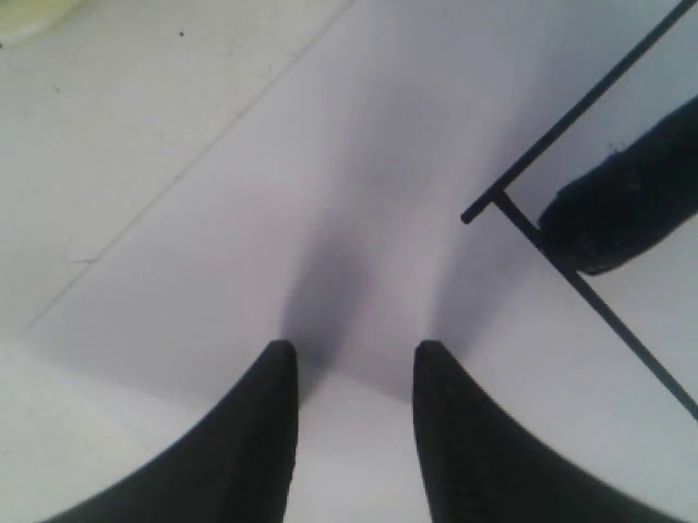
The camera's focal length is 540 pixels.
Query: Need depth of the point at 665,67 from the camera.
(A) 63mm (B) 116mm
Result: (B) 116mm
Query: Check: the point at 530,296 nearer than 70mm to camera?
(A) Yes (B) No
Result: (B) No
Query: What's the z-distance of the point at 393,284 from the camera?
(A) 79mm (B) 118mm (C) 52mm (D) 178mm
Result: (B) 118mm
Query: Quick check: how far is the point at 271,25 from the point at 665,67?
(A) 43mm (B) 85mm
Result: (B) 85mm
